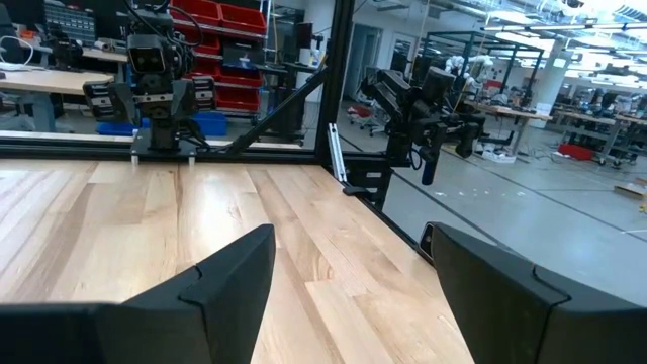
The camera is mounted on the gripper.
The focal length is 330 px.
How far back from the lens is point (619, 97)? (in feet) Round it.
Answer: 16
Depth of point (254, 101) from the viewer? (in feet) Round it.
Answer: 17
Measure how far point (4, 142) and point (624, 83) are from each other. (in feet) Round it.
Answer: 23
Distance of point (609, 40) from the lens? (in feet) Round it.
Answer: 17
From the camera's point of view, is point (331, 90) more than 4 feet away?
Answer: no
